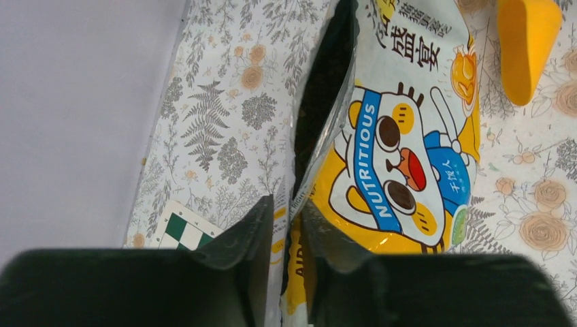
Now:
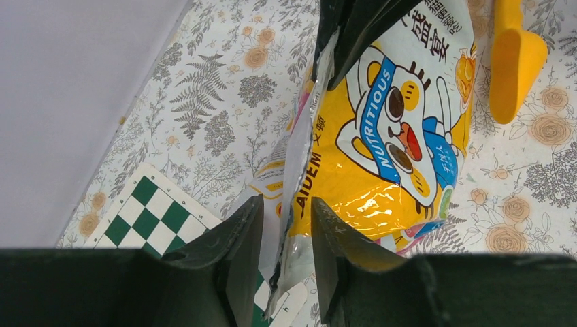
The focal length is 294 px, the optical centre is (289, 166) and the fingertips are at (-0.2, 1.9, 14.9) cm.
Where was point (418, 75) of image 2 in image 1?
[408, 94]
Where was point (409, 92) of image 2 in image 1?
[401, 115]
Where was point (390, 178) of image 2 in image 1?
[390, 228]
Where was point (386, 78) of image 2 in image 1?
[370, 112]
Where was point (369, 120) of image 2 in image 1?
[362, 161]
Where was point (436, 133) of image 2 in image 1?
[441, 146]
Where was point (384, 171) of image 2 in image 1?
[383, 222]
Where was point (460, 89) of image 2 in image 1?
[460, 92]
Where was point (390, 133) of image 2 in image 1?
[388, 166]
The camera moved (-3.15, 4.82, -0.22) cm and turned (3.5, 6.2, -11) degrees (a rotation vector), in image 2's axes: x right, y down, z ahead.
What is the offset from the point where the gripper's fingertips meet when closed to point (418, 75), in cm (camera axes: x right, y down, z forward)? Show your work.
Same point in image 1: (408, 94)
Lens distortion: small
With the camera's turn undone = (408, 94) rotated by (-3.5, -6.2, 11) degrees = (381, 135)
Disparity in y = 135 - 75 = 60 px
Pixels from centre = 135 - 166 = -31 px
Depth = (focal length * move down - pixels from centre * move ahead) / disparity = (294 * 4.82 - (-31) * (-0.22)) / 60 = (1417.08 - 6.82) / 60 = 1410.26 / 60 = 23.5 cm
Right of the camera: about 10.4 cm
Down from the camera: about -7.4 cm
Offset = (right, down, depth) - fingertips = (10.4, -7.4, 23.5) - (-0.2, 1.9, 14.9) = (10.6, -9.3, 8.6) cm
Would the fingertips close on that exact spot? no
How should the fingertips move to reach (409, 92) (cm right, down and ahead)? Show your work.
Same point in image 1: (401, 115)
Lens distortion: small
With the camera's turn undone = (401, 115) rotated by (-3.5, -6.2, 11) degrees = (371, 153)
Disparity in y = 153 - 92 = 61 px
Pixels from centre = 153 - 166 = -13 px
Depth = (focal length * move down - pixels from centre * move ahead) / disparity = (294 * 4.82 - (-13) * (-0.22)) / 61 = (1417.08 - 2.86) / 61 = 1414.22 / 61 = 23.2 cm
Right of the camera = (x - centre x) * depth / focal length = (409 - 289) * 23.2 / 294 = 9.5 cm
Down from the camera = (y - centre y) * depth / focal length = (92 - 166) * 23.2 / 294 = -5.8 cm
Offset = (right, down, depth) - fingertips = (9.5, -5.8, 23.2) - (-0.2, 1.9, 14.9) = (9.7, -7.7, 8.3) cm
Would the fingertips close on that exact spot? no
